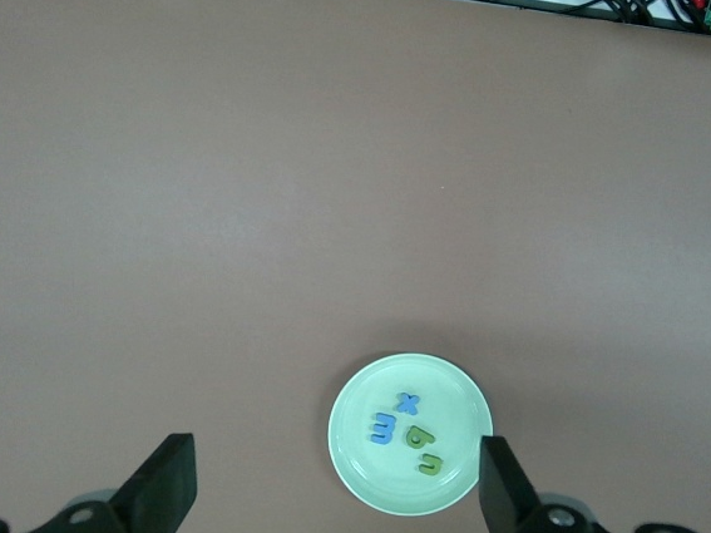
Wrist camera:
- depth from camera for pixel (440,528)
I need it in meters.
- about 0.605 m
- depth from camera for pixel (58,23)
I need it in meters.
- about 0.617 m
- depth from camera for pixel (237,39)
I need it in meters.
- about 0.614 m
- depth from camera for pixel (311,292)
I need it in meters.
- about 0.611 m
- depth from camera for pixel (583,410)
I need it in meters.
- about 0.605 m
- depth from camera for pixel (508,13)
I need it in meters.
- about 0.611 m
